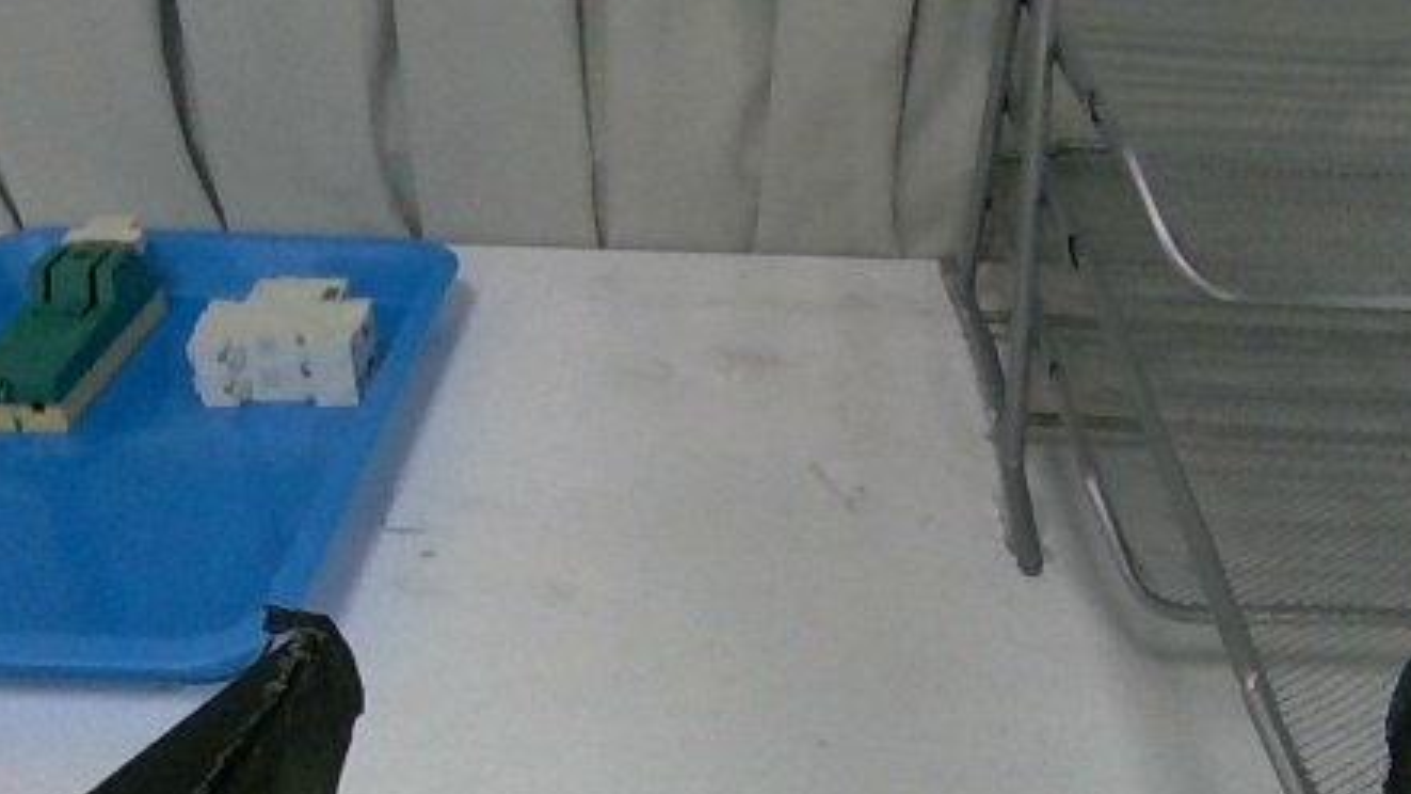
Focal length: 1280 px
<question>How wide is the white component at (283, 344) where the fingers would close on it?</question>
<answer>83 mm.</answer>
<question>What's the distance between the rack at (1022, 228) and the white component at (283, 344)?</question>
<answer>336 mm.</answer>
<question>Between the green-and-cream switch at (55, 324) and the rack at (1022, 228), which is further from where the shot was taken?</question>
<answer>The green-and-cream switch.</answer>
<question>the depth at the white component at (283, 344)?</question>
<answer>589 mm.</answer>
